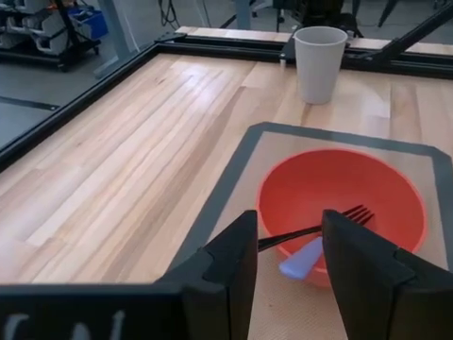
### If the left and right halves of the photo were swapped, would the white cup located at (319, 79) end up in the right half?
no

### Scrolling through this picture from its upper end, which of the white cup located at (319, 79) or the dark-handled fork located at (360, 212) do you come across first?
the white cup

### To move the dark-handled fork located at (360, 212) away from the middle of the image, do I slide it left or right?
right

